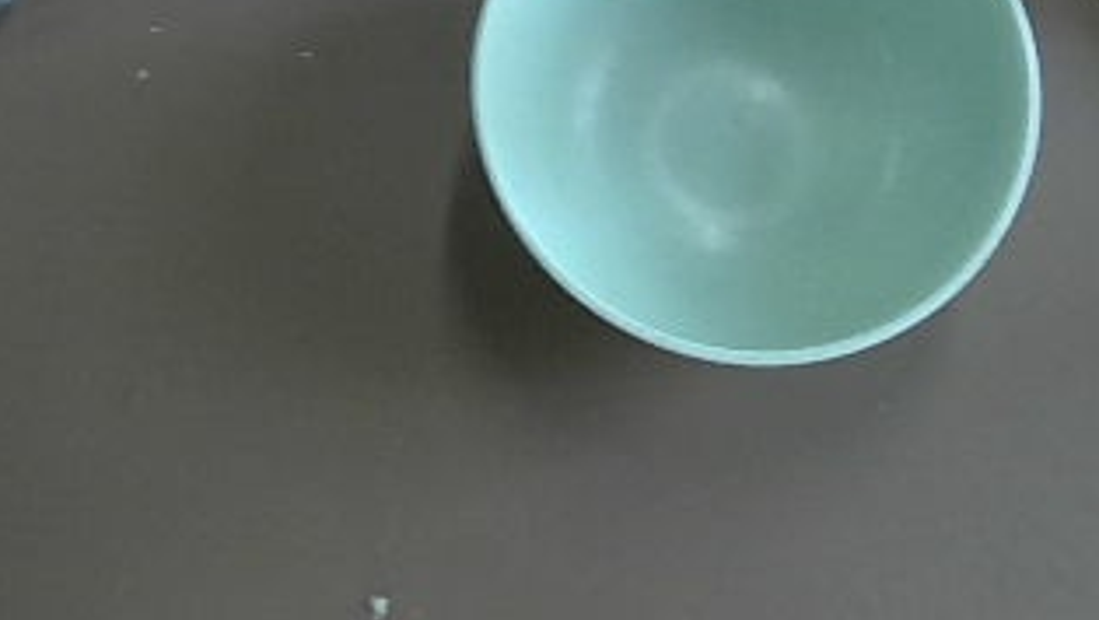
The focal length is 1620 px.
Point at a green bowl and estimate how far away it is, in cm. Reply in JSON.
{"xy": [757, 68], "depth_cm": 43.4}
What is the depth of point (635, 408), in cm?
42.7
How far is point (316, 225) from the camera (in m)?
0.442
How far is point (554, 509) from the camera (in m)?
0.422
